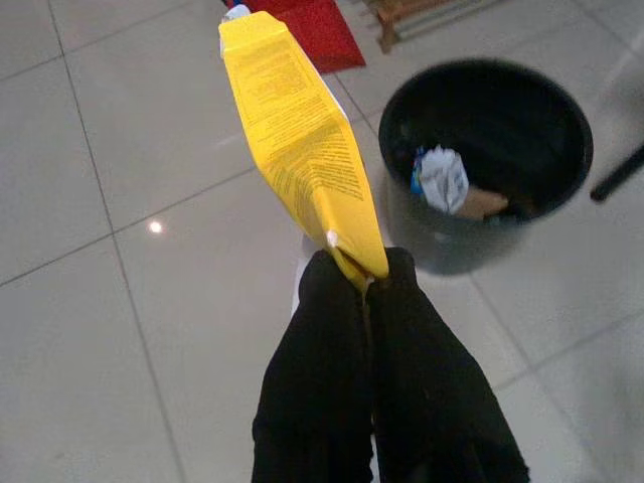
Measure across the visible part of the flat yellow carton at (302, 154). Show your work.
Real size ≈ 3.0 cm
Edges: (260, 173), (353, 133)
Size in pixels = sqrt((353 - 260)^2 + (173 - 133)^2) = 101 px
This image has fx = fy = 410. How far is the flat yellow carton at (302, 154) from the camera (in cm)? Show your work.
Depth = focal length * real size / size in pixels = 410 * 3.0 / 101 = 12.2 cm
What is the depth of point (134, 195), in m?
0.820
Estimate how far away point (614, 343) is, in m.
0.633
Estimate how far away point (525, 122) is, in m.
0.577
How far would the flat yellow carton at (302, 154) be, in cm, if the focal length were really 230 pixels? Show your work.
Depth = focal length * real size / size in pixels = 230 * 3.0 / 101 = 6.8 cm
